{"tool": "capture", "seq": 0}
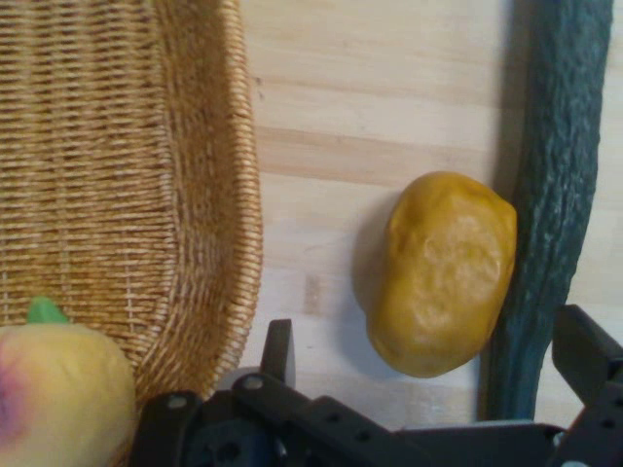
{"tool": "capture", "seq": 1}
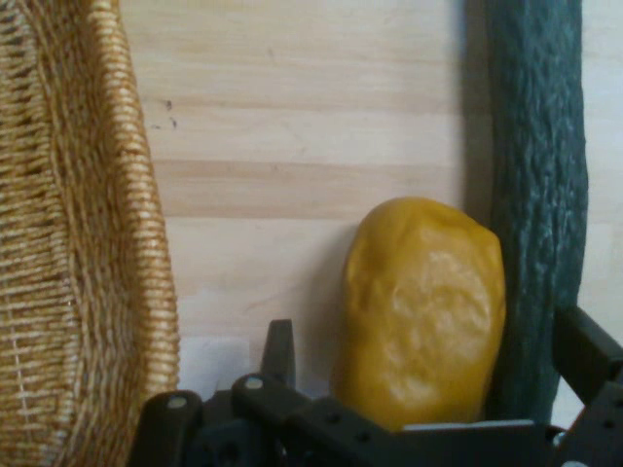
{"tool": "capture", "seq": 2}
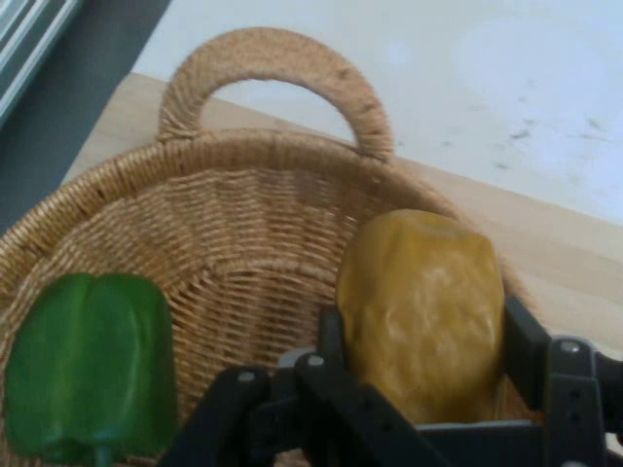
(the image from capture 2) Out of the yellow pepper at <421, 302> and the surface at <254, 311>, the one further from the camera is the surface at <254, 311>.
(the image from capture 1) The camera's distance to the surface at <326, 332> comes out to 23.7 cm.
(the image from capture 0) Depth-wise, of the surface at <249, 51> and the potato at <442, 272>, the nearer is the potato at <442, 272>.
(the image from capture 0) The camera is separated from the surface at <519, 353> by 27.3 cm.
